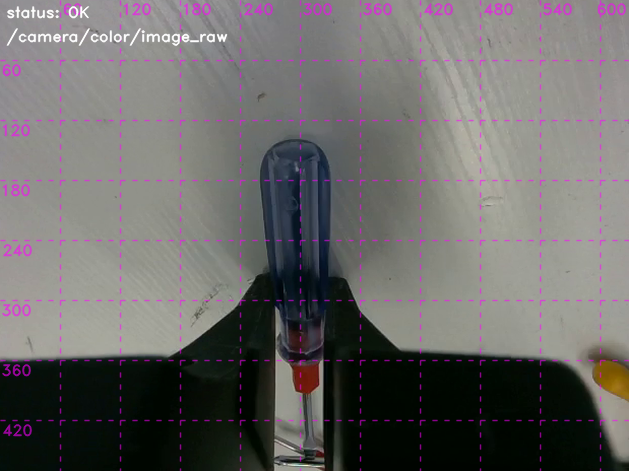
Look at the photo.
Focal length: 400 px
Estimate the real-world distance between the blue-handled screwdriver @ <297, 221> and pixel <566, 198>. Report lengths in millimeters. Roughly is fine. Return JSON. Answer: {"value_mm": 88}
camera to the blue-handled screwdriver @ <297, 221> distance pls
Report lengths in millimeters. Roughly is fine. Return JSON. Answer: {"value_mm": 125}
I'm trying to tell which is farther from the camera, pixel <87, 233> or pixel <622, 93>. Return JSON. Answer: {"value": "pixel <87, 233>"}
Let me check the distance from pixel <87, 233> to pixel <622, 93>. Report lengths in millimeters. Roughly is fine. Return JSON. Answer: {"value_mm": 175}
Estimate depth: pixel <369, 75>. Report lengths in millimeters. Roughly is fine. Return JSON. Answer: {"value_mm": 110}
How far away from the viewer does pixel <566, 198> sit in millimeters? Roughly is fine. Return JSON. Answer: {"value_mm": 128}
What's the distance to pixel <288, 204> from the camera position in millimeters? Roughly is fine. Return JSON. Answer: {"value_mm": 122}
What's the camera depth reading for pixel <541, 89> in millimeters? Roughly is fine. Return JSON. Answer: {"value_mm": 111}
